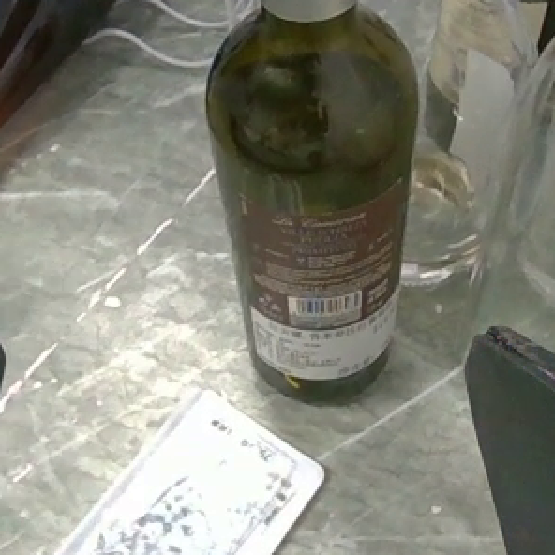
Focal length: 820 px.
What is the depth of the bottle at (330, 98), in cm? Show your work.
Actual size ≈ 7.0 cm
Endpoints: (207, 98), (417, 98)
Size in the image = 417 − 207 = 210 px
Distance from the camera = focal length × actual size / size in the image = 820 × 7.0 / 210 = 27.3 cm
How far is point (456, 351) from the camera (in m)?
0.42
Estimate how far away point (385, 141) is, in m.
0.27
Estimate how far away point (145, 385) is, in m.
0.42
